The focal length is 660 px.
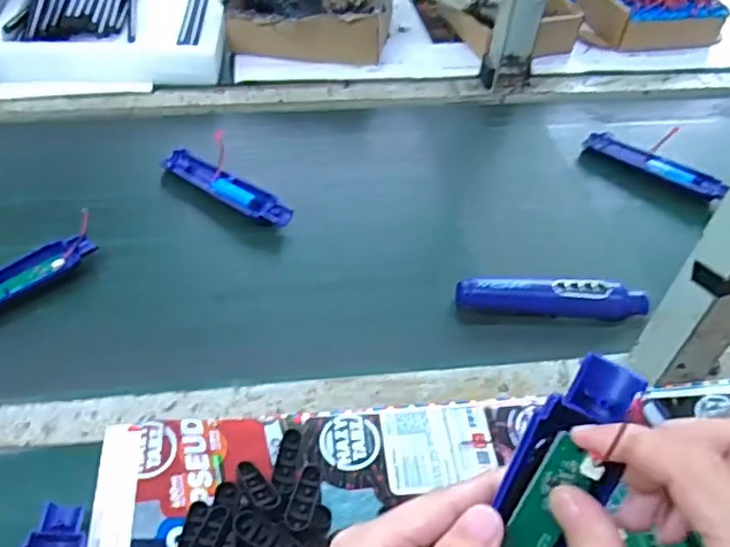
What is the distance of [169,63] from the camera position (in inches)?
32.44

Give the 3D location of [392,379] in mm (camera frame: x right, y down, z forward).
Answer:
(22, 86, 538)

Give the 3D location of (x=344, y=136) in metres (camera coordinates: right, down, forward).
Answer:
(-0.025, -0.167, 0.792)

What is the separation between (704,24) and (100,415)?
97.5 cm

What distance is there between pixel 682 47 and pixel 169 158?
78.1 centimetres

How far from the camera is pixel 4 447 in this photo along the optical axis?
471mm

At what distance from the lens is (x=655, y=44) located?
3.325ft

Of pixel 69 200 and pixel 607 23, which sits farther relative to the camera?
pixel 607 23

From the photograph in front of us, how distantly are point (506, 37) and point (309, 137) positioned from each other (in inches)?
10.70

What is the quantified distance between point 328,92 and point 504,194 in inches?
10.38

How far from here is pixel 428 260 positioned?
0.679m

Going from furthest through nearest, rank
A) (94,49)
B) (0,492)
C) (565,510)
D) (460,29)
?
1. (460,29)
2. (94,49)
3. (0,492)
4. (565,510)

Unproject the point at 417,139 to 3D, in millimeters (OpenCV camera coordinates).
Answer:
(65, -165, 808)

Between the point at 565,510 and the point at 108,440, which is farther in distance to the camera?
the point at 108,440

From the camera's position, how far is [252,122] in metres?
0.774

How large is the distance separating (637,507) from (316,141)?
0.588 m

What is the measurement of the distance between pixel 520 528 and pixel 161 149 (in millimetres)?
584

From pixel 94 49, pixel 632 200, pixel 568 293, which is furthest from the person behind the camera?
pixel 94 49

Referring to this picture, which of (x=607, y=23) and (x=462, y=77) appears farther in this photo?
(x=607, y=23)

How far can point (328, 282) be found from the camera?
654 millimetres

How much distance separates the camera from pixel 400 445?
0.484 meters

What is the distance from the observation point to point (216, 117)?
779 mm

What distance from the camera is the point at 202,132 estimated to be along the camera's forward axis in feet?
2.457
